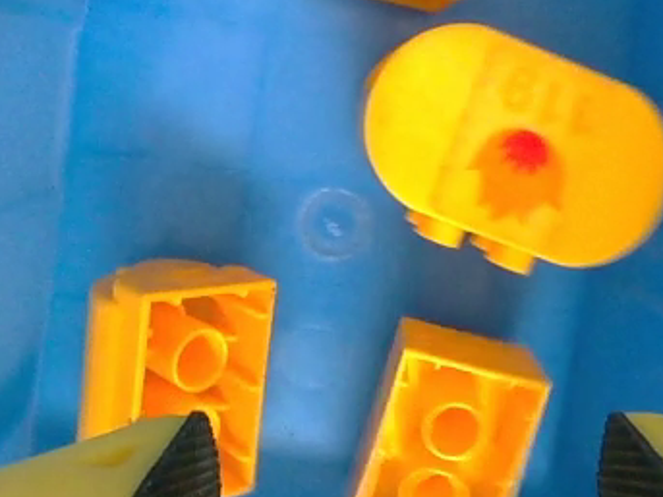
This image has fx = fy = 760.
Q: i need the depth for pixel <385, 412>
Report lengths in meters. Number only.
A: 0.164
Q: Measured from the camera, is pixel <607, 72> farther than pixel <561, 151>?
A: Yes
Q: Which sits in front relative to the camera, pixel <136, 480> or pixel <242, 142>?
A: pixel <136, 480>
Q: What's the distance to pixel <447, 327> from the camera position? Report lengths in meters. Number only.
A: 0.185
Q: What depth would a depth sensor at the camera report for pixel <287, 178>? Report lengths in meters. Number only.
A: 0.177
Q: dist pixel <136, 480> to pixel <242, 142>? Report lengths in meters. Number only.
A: 0.109
